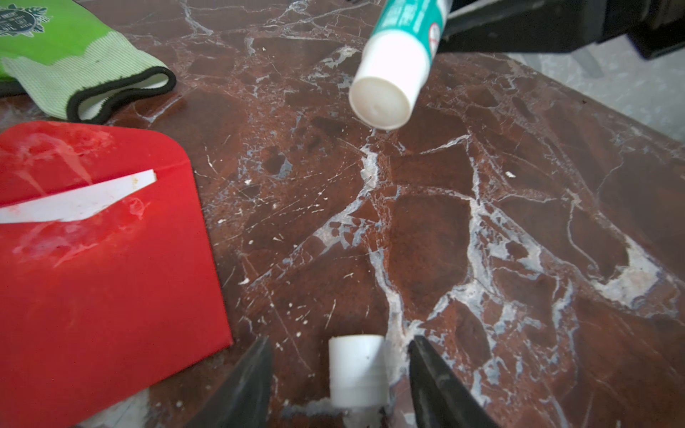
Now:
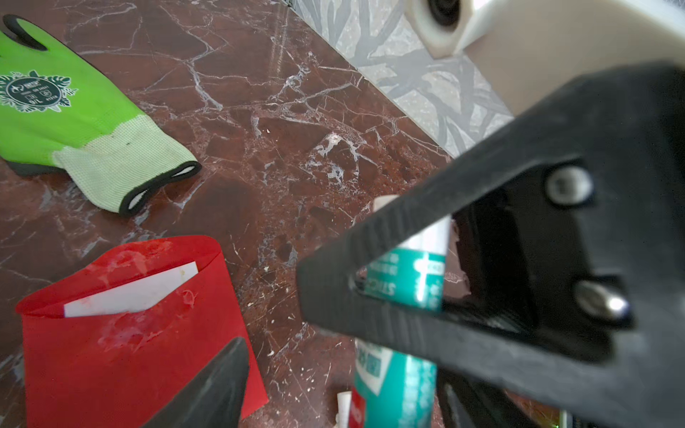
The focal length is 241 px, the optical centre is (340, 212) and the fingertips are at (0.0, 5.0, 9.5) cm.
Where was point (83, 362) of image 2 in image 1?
out of view
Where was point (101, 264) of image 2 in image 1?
[8, 149]
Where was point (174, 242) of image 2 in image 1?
[115, 136]
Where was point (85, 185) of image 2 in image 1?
[36, 92]
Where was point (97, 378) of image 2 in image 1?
[3, 294]
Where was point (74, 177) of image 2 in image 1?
[24, 84]
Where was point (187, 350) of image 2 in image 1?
[124, 267]
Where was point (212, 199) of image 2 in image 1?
[188, 112]
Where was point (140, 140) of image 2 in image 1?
[110, 57]
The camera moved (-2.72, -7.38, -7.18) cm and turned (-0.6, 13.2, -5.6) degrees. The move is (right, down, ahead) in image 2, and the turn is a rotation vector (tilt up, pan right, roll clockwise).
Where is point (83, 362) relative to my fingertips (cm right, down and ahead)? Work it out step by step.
In image 1: out of view, so can't triangulate
Estimated depth ≈ 14.1 cm
Right of the camera ≈ -15.2 cm
Down from the camera ≈ 8.3 cm
Offset = (right, down, depth) − fingertips = (-15.2, 8.3, 14.1) − (0.0, 5.0, 9.5) = (-15.2, 3.3, 4.6) cm
Is that point where the fingertips would close? no
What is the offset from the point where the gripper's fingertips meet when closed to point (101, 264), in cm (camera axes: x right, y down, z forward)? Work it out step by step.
In image 1: (8, 149)
Lens distortion: small
Without the rotation = (8, 149) rotated by (0.6, -13.2, 5.6) degrees = (-222, 61)
Shift in x = -222 − 101 = -323 px
Pixels from centre = -222 − 340 = -562 px
Depth = (focal length × move right − pixels from centre × move ahead) ÷ shift = (241 × (-2.72) − (-562) × (-7.18)) ÷ (-323) = (-655.52 − 4035.16) ÷ (-323) = -4690.68 ÷ (-323) = 14.5 cm
Right of the camera ≈ -14.5 cm
Down from the camera ≈ 3.0 cm
Offset = (right, down, depth) − fingertips = (-14.5, 3.0, 14.5) − (0.0, 5.0, 9.5) = (-14.5, -2.0, 5.0) cm
Is that point where the fingertips would close? no
